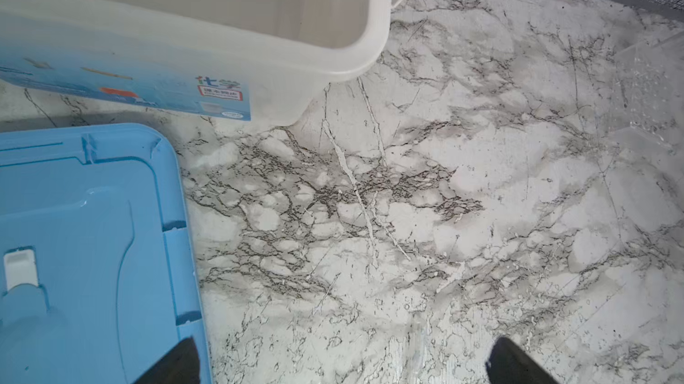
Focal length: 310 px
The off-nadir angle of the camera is 17°.
